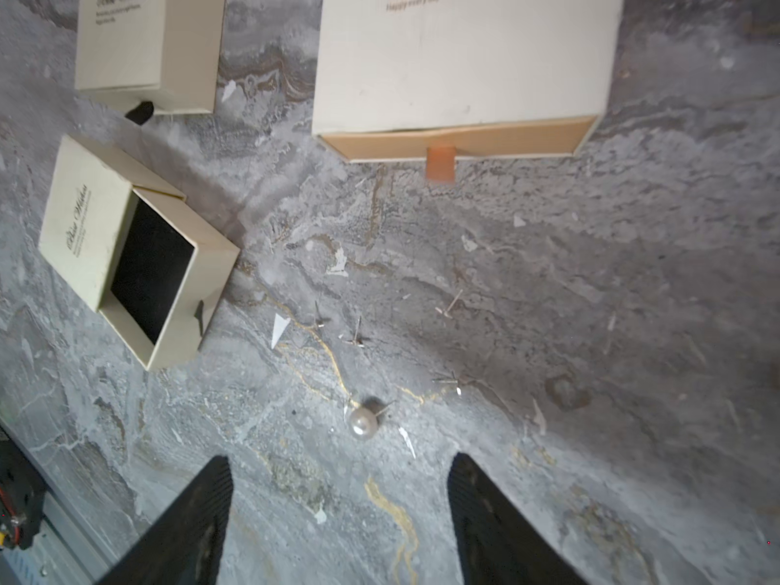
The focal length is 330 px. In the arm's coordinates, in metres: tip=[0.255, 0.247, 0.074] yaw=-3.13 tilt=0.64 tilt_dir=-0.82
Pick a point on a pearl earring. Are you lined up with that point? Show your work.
Pearl earring: at (363, 420)
Where the gripper would land if lowered vertically: (405, 406)
Offset right in the picture ~ -0.017 m
Offset up in the picture ~ -0.007 m
Picture right, in the arm's axes = (cos(yaw), sin(yaw)) = (cos(-3.13), sin(-3.13)) = (-1.000, -0.012)
Picture up, in the arm's axes = (-sin(yaw), cos(yaw)) = (0.012, -1.000)
Move = offset right * picture right + offset up * picture up = -0.017 * (-1.000, -0.012) + (-0.007) * (0.012, -1.000) = (0.017, 0.007) m
New position = tip + move = (0.255, 0.247) + (0.017, 0.007) = (0.272, 0.254) m
Distance to move = sqrt(0.017**2 + 0.007**2) = 0.018 m
Lined up (within 0.02 m)? 0.018 < 0.02, so yes
